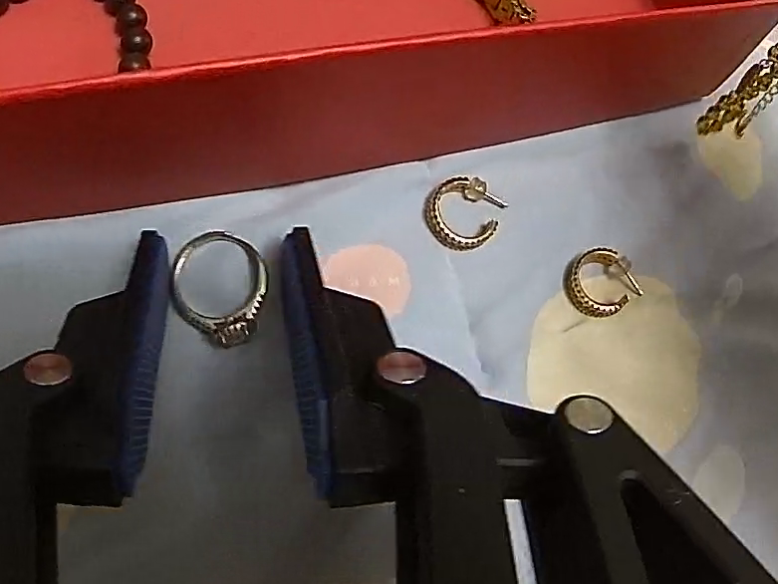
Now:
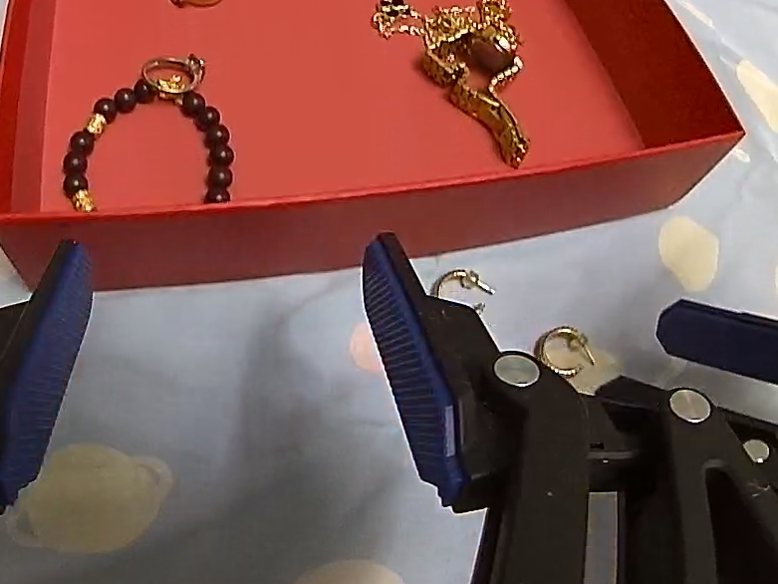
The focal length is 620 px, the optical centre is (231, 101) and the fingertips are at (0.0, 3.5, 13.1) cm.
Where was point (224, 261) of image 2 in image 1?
[130, 169]
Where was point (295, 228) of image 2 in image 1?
[222, 116]
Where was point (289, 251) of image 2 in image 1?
[219, 155]
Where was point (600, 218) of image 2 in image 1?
[622, 111]
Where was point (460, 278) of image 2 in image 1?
[462, 188]
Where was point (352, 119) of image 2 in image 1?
out of view
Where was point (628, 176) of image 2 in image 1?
[652, 47]
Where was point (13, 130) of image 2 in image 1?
out of view
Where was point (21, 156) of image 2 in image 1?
out of view
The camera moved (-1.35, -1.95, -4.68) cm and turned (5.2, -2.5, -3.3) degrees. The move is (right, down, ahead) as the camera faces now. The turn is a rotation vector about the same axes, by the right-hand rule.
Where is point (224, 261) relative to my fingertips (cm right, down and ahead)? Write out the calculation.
Match in image 1: (130, 169)
Lens distortion: small
With the camera's turn undone = (130, 169) rotated by (-5.2, 2.5, 3.3) degrees = (151, 221)
Shift in x = 151 − 224 = -73 px
Pixels from centre = 151 − 231 = -80 px
Depth = (focal length × move right − pixels from centre × move ahead) ÷ shift = (620 × (-1.35) − (-80) × (-4.68)) ÷ (-73) = (-837 − 374.4) ÷ (-73) = -1211.4 ÷ (-73) = 16.6 cm
Right of the camera = (x − centre x) × depth ÷ focal length = (224 − 231) × 16.6 ÷ 620 = -0.2 cm
Down from the camera = (y − centre y) × depth ÷ focal length = (261 − 101) × 16.6 ÷ 620 = 4.3 cm
From the fingertips = (right, down, depth) − fingertips = (-0.2, 4.3, 16.6) − (0.0, 3.5, 13.1) = (-0.2, 0.8, 3.5) cm
Between the fingers? no
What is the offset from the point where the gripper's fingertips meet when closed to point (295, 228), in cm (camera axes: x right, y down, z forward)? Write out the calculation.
Match in image 1: (222, 116)
Lens distortion: small
With the camera's turn undone = (222, 116) rotated by (-5.2, 2.5, 3.3) degrees = (247, 173)
Shift in y = 173 − 228 = -55 px
Pixels from centre = 173 − 101 = 72 px
Depth = (focal length × move down − pixels from centre × move ahead) ÷ shift = (620 × (-1.95) − 72 × (-4.68)) ÷ (-55) = (-1209 − (-336.96)) ÷ (-55) = -872.04 ÷ (-55) = 15.9 cm
Right of the camera = (x − centre x) × depth ÷ focal length = (295 − 231) × 15.9 ÷ 620 = 1.6 cm
Down from the camera = (y − centre y) × depth ÷ focal length = (228 − 101) × 15.9 ÷ 620 = 3.3 cm
From the fingertips = (right, down, depth) − fingertips = (1.6, 3.3, 15.9) − (0.0, 3.5, 13.1) = (1.6, -0.2, 2.8) cm
Between the fingers? no
